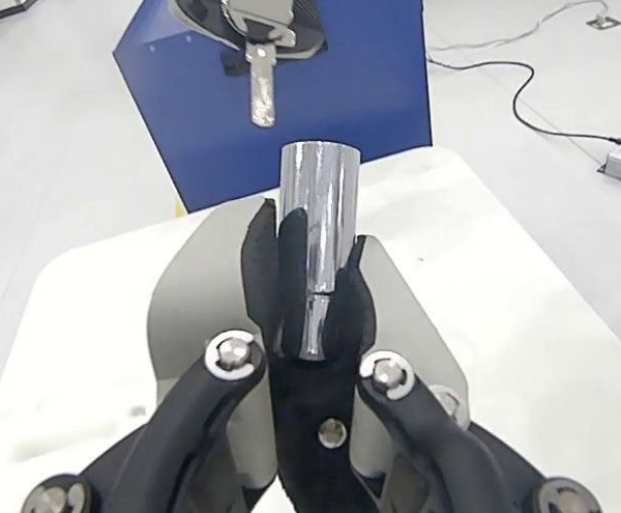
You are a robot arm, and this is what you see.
Query: How far does the lock at (321, 190) lie from the point of view of this shot, in metres? Tell me briefly.
Result: The depth of the lock at (321, 190) is 0.117 meters.
Query: please estimate depth for the key at (263, 93)
(in metres) Use a full sentence.
Result: The z-distance from the camera to the key at (263, 93) is 0.179 meters.
Query: What distance separates the point at (194, 388) from the camera, in metres? Tell me briefly.
Result: The point at (194, 388) sits 0.080 meters from the camera.
Query: Which of the two, the point at (112, 292) or the point at (252, 141), is further from the camera? Use a full sentence.
Result: Comparing how far the point at (112, 292) and the point at (252, 141) are from the camera, the farther is the point at (252, 141).
